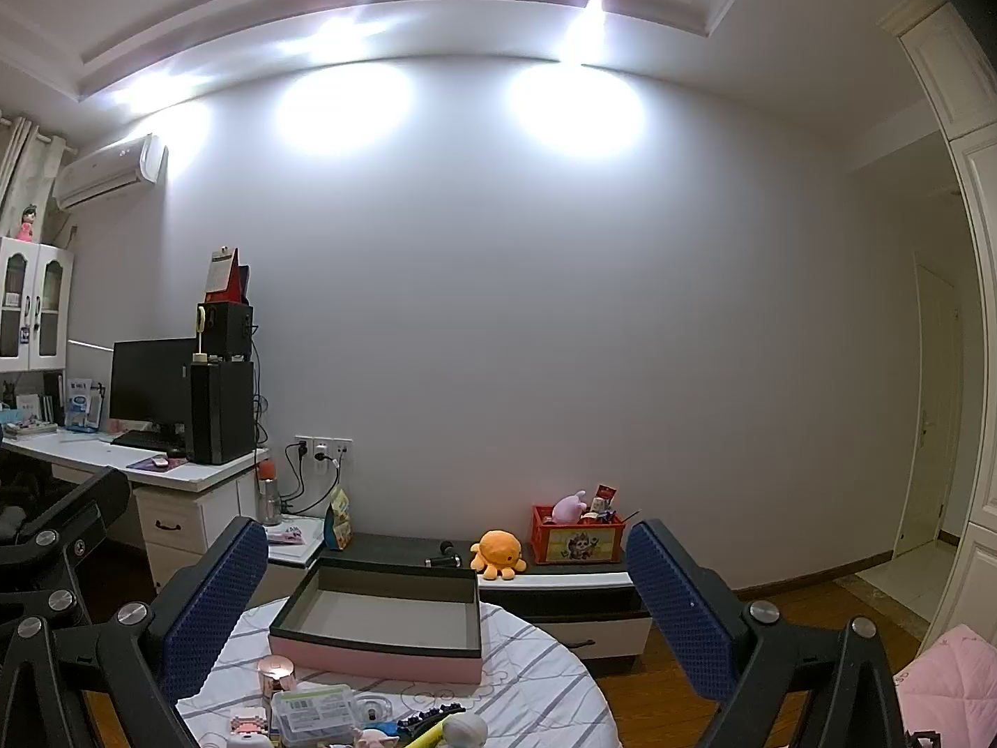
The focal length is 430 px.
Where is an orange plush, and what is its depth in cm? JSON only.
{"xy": [498, 553], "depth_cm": 135.7}
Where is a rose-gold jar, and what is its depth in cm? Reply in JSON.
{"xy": [277, 676], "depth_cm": 38.9}
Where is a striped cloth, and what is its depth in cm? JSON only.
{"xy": [543, 683], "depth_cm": 45.3}
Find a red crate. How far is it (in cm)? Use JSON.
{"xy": [574, 539], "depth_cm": 142.7}
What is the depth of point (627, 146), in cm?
150.8
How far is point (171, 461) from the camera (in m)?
1.345
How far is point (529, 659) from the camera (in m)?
0.507
